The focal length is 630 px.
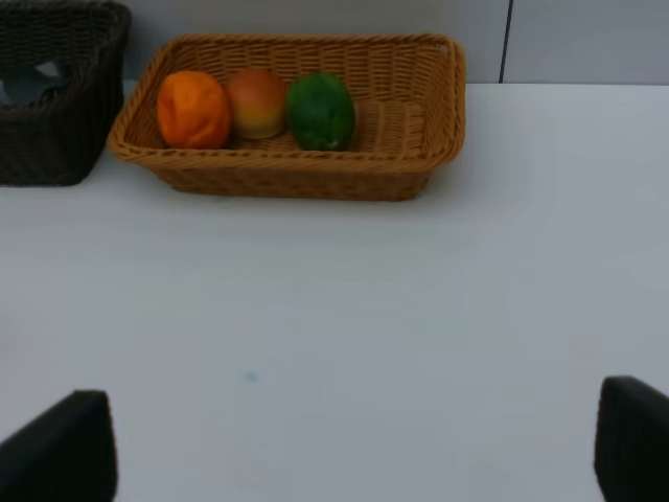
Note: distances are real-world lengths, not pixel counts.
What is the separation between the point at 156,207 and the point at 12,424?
0.22 meters

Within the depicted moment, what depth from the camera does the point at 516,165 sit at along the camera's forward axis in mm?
574

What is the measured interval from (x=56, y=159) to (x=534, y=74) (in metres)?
0.47

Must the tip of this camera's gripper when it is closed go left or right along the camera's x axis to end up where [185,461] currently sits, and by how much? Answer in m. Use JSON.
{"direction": "left", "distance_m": 0.098}

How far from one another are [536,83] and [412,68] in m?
0.13

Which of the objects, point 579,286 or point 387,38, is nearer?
point 579,286

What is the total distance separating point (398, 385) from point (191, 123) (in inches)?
11.35

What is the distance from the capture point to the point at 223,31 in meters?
0.66

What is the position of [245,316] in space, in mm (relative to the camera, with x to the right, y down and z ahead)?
(-69, 48, 480)

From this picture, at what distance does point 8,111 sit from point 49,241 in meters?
0.11

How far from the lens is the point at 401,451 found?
400 mm

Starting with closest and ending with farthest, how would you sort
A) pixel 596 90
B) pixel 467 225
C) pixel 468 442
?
pixel 468 442 < pixel 467 225 < pixel 596 90

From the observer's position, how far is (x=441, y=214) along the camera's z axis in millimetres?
538

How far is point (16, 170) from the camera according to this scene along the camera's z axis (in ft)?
1.90

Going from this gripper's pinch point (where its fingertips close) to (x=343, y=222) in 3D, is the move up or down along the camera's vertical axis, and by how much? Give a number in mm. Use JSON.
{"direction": "up", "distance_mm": 56}

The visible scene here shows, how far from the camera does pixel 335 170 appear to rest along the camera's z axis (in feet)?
1.63

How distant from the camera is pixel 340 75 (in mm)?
638

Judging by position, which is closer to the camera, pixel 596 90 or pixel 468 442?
pixel 468 442

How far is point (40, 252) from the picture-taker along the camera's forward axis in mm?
542

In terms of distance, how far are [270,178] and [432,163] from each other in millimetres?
138

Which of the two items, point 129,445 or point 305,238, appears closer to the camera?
point 129,445

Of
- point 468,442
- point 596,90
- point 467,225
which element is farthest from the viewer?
point 596,90

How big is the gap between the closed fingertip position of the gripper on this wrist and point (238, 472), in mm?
305

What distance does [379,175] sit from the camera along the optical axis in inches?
19.66

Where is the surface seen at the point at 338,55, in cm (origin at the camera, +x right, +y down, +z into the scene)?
(0.1, -19.3, 62.7)

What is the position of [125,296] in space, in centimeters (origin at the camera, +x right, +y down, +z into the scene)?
(-16.5, 3.4, 50.2)

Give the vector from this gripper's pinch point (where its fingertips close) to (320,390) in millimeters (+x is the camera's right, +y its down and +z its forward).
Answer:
(-14, 64, 313)
